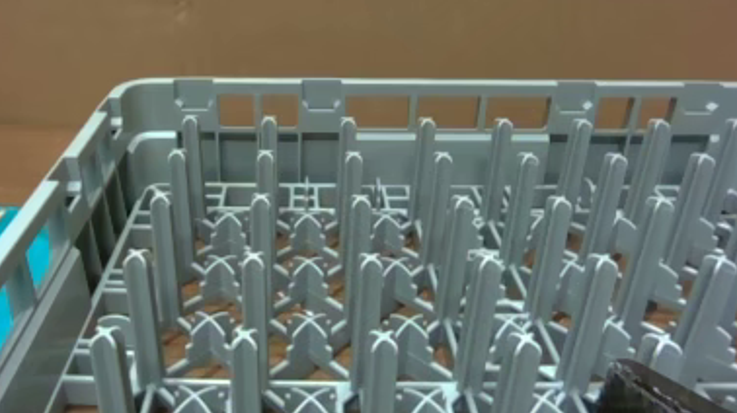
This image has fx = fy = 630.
Operator: Is the surface at (x=613, y=244) more distant from the camera than 0.9 meters? Answer yes or no.
Robot: No.
Operator: Which has the larger depth value, the surface at (x=22, y=145) or the surface at (x=121, y=129)?
Robot: The surface at (x=22, y=145).
Operator: Where along the depth axis is the surface at (x=687, y=14), counting from the camera?
Robot: 0.591 meters.
